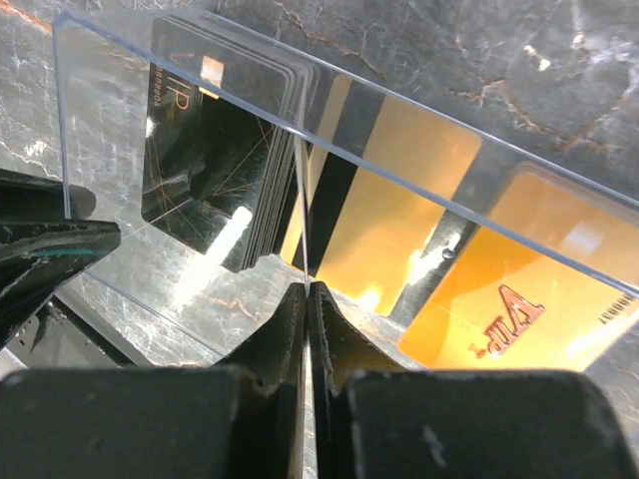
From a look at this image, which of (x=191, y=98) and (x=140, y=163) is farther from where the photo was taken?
(x=140, y=163)

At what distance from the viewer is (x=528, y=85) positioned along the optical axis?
0.133 metres

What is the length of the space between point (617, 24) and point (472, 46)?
37mm

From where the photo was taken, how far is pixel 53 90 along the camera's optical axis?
21.9 cm

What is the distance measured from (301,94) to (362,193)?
4.5 cm

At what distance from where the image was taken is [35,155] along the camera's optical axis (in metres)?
0.250

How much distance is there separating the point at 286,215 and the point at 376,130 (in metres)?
0.058

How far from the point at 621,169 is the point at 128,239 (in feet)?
0.774

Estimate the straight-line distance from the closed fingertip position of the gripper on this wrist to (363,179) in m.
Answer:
0.047

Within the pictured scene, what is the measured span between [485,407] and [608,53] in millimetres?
130

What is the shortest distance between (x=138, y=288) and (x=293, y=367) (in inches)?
8.66

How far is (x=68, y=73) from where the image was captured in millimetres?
209

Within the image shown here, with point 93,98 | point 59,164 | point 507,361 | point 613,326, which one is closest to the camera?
point 613,326

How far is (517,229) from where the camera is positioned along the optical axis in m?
0.127

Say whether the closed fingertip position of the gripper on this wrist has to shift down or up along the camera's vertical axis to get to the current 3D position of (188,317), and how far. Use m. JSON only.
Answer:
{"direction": "down", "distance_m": 0.030}

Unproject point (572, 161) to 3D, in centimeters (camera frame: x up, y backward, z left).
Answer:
(2.5, -13.7, -8.0)

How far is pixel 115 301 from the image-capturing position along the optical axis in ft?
0.937

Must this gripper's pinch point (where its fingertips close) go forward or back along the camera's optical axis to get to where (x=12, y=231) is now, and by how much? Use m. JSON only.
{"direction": "back", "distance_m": 0.031}

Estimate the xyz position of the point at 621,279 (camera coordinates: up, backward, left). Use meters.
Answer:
(-0.012, -0.124, -0.086)

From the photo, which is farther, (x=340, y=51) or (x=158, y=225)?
(x=158, y=225)

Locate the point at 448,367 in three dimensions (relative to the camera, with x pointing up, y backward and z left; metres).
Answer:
(-0.052, -0.176, -0.053)

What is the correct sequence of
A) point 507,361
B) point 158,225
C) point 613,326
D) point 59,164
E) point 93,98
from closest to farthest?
point 613,326 → point 507,361 → point 158,225 → point 93,98 → point 59,164

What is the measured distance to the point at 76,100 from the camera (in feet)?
0.706

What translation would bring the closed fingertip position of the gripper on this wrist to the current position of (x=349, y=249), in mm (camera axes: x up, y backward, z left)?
(13, -31, -16)

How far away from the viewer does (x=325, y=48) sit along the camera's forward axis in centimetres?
15.3

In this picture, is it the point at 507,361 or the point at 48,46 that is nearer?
the point at 507,361

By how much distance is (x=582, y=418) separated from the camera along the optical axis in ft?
0.103
